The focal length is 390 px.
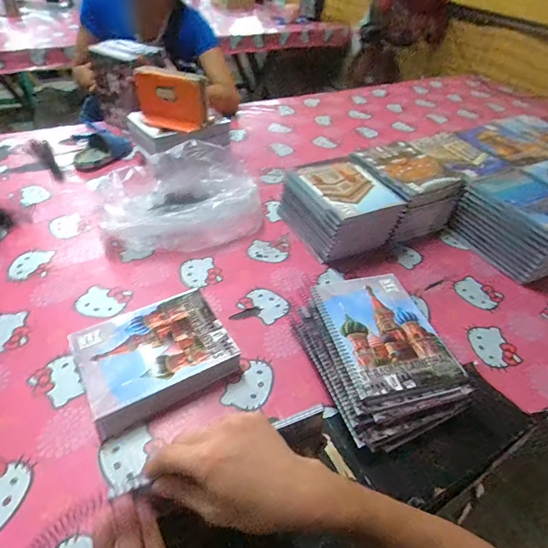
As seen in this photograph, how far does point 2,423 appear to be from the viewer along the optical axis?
0.500 m

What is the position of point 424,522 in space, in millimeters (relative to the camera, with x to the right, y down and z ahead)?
(136, 225, 349)

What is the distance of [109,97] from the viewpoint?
1.102 meters

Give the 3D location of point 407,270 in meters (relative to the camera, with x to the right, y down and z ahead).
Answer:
(0.272, -0.007, 0.786)

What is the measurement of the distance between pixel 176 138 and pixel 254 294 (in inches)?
16.83

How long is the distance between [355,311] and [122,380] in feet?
1.119

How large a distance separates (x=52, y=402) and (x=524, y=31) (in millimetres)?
2372

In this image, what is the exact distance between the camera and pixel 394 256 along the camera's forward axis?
31.00 inches

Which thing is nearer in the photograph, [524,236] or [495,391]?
[495,391]

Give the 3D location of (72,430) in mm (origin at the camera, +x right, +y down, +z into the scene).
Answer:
(-259, 201, 495)

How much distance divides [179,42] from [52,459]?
128.1 centimetres

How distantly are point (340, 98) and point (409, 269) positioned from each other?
923 mm

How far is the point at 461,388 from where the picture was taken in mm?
513

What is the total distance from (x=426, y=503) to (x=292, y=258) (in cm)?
45.5

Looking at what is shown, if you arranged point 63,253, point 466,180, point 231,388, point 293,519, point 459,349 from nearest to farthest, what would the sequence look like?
point 293,519 < point 231,388 < point 459,349 < point 63,253 < point 466,180

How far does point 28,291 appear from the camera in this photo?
663mm

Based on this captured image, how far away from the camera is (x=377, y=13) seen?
78.59 inches

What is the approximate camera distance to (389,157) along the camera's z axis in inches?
34.77

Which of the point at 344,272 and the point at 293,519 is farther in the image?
the point at 344,272

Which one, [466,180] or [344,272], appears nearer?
[344,272]

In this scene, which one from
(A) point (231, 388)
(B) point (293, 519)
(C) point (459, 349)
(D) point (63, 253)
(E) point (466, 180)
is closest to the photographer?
(B) point (293, 519)

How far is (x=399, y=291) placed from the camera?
628mm

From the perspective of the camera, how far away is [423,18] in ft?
5.801
